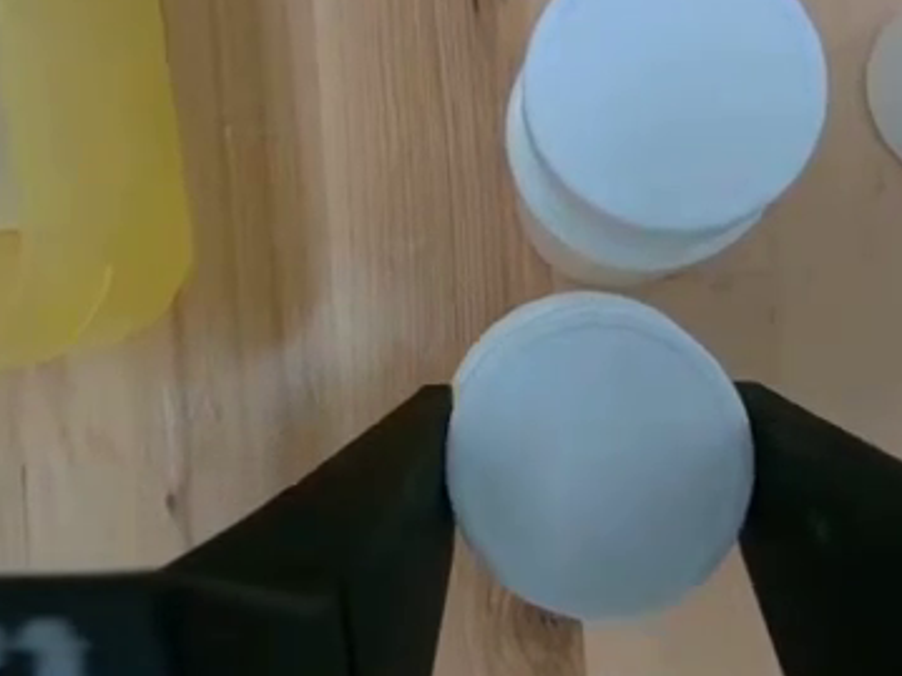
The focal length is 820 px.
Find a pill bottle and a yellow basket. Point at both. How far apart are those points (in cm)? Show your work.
Pill bottle: at (599, 458), depth: about 9.2 cm
Yellow basket: at (94, 121), depth: about 12.8 cm
Offset in the image plane: about 8.9 cm
Depth offset = 12.8 - 9.2 = 3.6 cm
Distance = sqrt(offset in the image plane^2 + depth offset^2) = sqrt(8.9^2 + 3.6^2) = 9.6 cm
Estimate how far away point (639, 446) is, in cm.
9.2
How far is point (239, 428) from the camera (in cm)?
16.3
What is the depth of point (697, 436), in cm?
9.2
